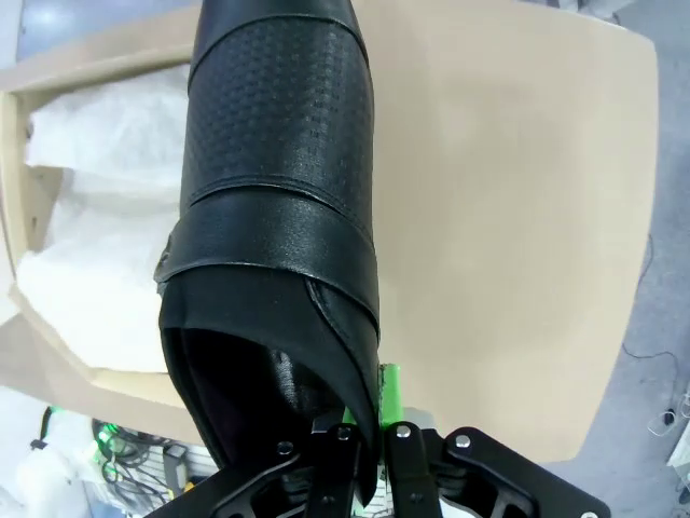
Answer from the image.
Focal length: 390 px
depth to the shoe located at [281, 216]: 97 mm
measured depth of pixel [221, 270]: 90 mm
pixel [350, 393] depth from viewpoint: 98 mm
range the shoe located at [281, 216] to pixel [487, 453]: 81 mm
